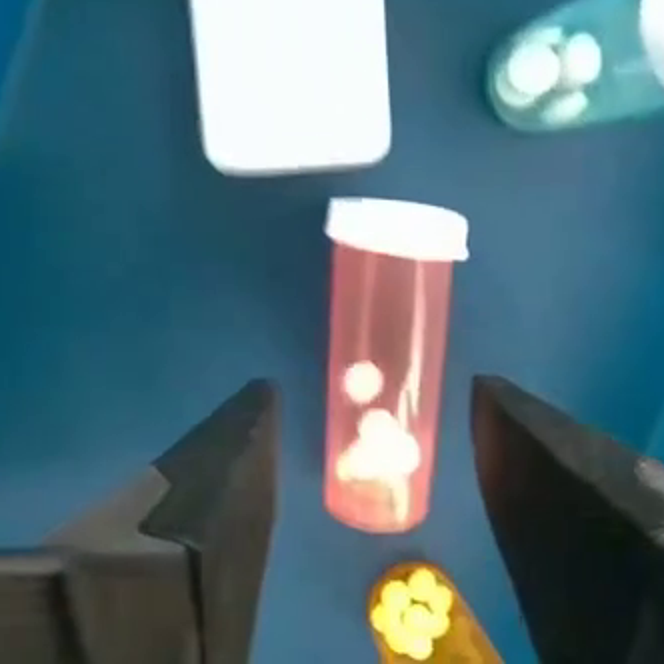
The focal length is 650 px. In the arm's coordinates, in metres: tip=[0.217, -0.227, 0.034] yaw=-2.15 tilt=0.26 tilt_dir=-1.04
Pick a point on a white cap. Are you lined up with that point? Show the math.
White cap: pixel (399, 229)
Spot straight below the gripper: (379, 393)
Offset right in the picture ~ 0.002 m
Offset up in the picture ~ 0.029 m
Picture right, in the arm's axes = (cos(yaw), sin(yaw)) = (cos(-2.15), sin(-2.15)) = (-0.547, -0.837)
Picture up, in the arm's axes = (-sin(yaw), cos(yaw)) = (0.837, -0.547)
Move = offset right * picture right + offset up * picture up = 0.002 * (-0.547, -0.837) + 0.029 * (0.837, -0.547) = (0.023, -0.018) m
New position = tip + move = (0.217, -0.227) + (0.023, -0.018) = (0.240, -0.245) m
Distance to move = sqrt(0.023**2 + (-0.018)**2) = 0.029 m
Lined up (within 0.02 m)? 0.029 >= 0.02, so no
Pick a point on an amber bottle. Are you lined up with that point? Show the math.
Amber bottle: pixel (419, 615)
Spot straight below the gripper: (379, 393)
Offset right in the picture ~ 0.016 m
Offset up in the picture ~ -0.063 m
Picture right, in the arm's axes = (cos(yaw), sin(yaw)) = (cos(-2.15), sin(-2.15)) = (-0.547, -0.837)
Picture up, in the arm's axes = (-sin(yaw), cos(yaw)) = (0.837, -0.547)
Move = offset right * picture right + offset up * picture up = 0.016 * (-0.547, -0.837) + (-0.063) * (0.837, -0.547) = (-0.061, 0.021) m
New position = tip + move = (0.217, -0.227) + (-0.061, 0.021) = (0.156, -0.206) m
Distance to move = sqrt((-0.061)**2 + 0.021**2) = 0.065 m
Lined up (within 0.02 m)? 0.065 >= 0.02, so no
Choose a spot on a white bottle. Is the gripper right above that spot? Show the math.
White bottle: pixel (287, 55)
Spot straight below the gripper: (379, 393)
Offset right in the picture ~ -0.016 m
Offset up in the picture ~ 0.060 m
Picture right, in the arm's axes = (cos(yaw), sin(yaw)) = (cos(-2.15), sin(-2.15)) = (-0.547, -0.837)
Picture up, in the arm's axes = (-sin(yaw), cos(yaw)) = (0.837, -0.547)
Move = offset right * picture right + offset up * picture up = -0.016 * (-0.547, -0.837) + 0.060 * (0.837, -0.547) = (0.059, -0.019) m
New position = tip + move = (0.217, -0.227) + (0.059, -0.019) = (0.276, -0.246) m
Distance to move = sqrt(0.059**2 + (-0.019)**2) = 0.062 m
Lined up (within 0.02 m)? 0.062 >= 0.02, so no
